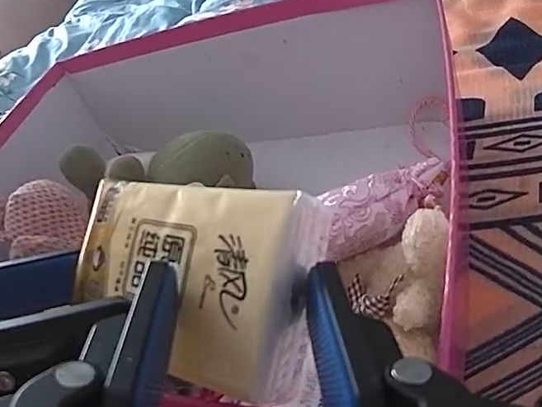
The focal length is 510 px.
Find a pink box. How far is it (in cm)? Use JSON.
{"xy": [323, 81], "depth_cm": 32.6}
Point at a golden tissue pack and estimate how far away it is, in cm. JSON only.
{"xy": [241, 249], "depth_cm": 12.1}
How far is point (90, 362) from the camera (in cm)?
8.1
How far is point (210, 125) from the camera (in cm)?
38.3
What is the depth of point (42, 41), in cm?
131.1
